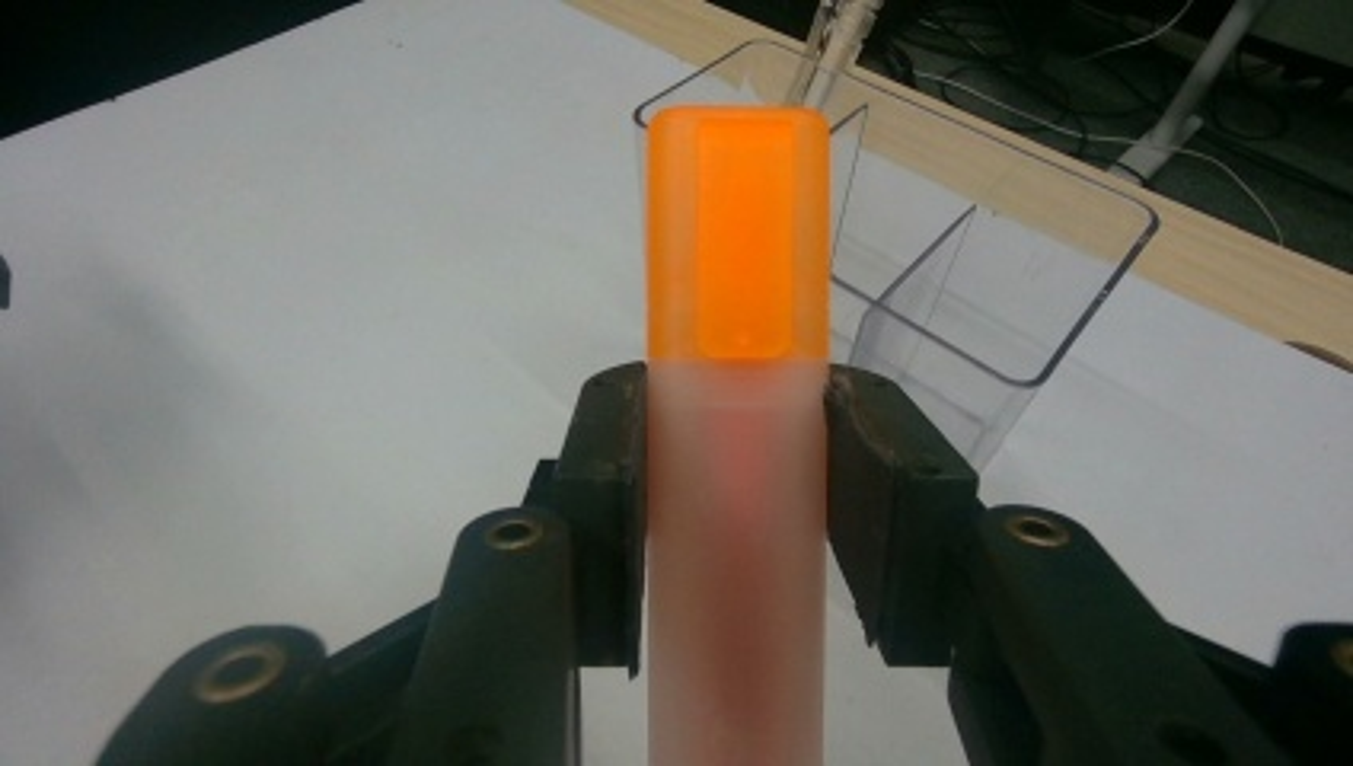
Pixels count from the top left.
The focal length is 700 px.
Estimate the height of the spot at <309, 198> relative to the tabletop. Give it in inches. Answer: 0.0 in
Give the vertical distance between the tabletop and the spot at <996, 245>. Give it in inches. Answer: 2.8 in
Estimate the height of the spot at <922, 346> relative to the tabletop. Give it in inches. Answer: 3.3 in
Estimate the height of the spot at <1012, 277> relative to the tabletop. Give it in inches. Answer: 2.5 in
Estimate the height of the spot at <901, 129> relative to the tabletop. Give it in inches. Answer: 3.6 in
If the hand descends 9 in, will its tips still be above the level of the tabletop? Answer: no
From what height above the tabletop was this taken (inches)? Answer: 8.3 in
